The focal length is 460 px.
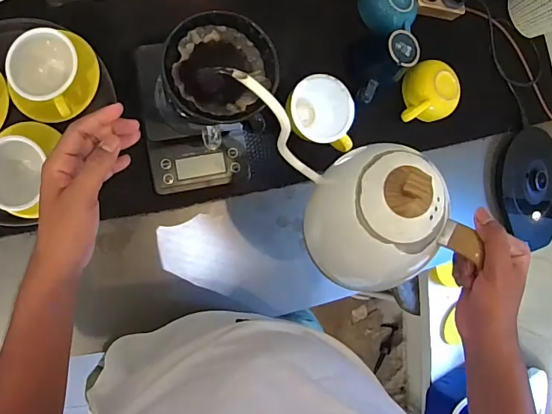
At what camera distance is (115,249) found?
58.9cm

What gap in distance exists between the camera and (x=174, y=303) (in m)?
0.609

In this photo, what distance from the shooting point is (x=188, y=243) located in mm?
598

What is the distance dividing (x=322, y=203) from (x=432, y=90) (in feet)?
1.119

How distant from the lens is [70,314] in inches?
14.11

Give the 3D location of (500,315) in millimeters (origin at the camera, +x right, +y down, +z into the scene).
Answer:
(193, 95, 351)

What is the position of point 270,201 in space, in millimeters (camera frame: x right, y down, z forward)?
(-8, -7, 647)

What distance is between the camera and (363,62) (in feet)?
2.175

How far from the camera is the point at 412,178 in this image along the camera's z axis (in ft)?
1.092

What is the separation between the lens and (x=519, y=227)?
2.482 ft

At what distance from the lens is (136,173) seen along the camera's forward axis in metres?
0.577

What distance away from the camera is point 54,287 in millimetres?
335

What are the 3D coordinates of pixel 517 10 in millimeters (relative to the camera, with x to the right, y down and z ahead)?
(479, -347, 733)
